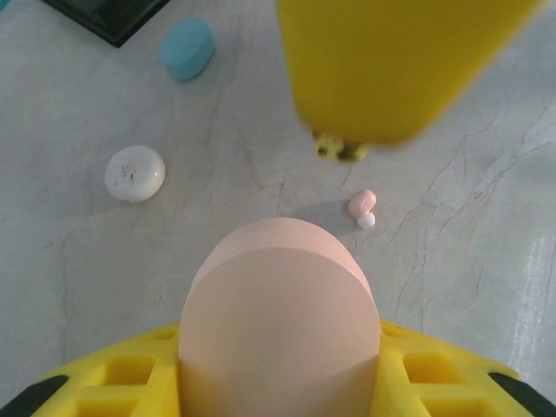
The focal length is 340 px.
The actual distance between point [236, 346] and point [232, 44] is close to 0.330 metres.
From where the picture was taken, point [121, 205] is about 0.283 metres away.
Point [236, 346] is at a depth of 0.062 metres.
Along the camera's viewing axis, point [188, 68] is 0.311 metres out.
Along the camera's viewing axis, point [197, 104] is 0.311 metres out.
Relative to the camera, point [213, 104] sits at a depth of 0.308 metres.
